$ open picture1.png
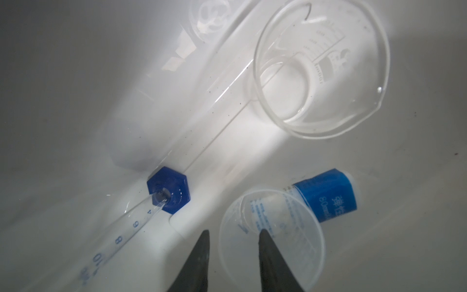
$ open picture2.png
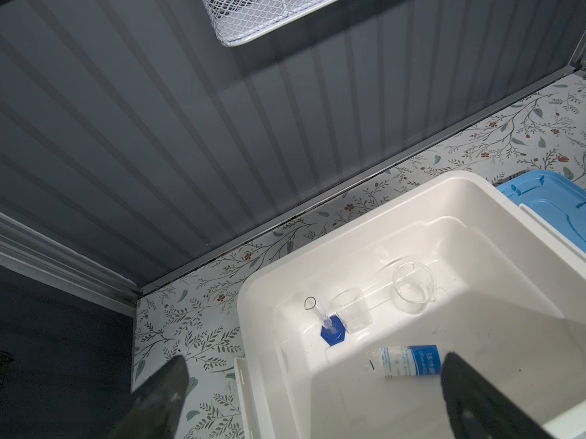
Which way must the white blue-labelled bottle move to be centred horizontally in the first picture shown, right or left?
Left.
